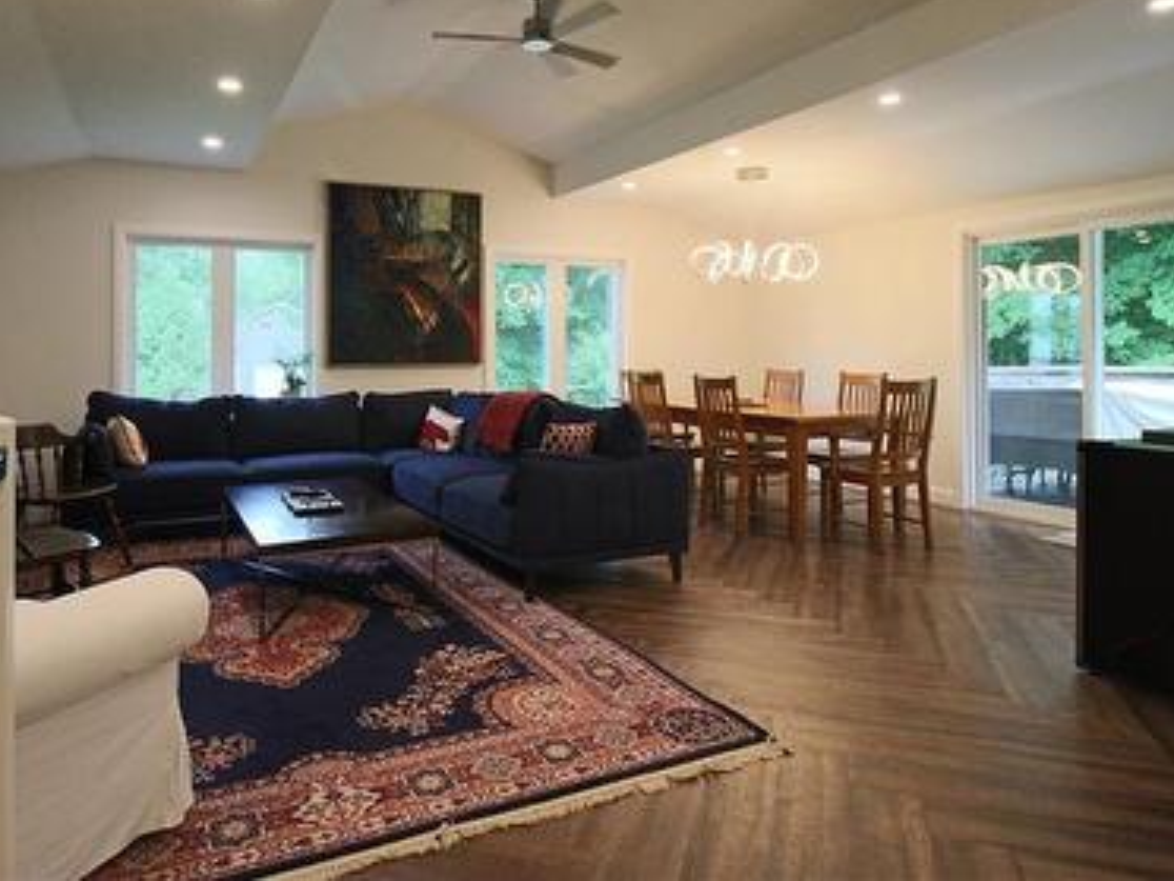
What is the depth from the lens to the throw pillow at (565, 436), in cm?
456.6
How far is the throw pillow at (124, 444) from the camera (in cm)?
481.1
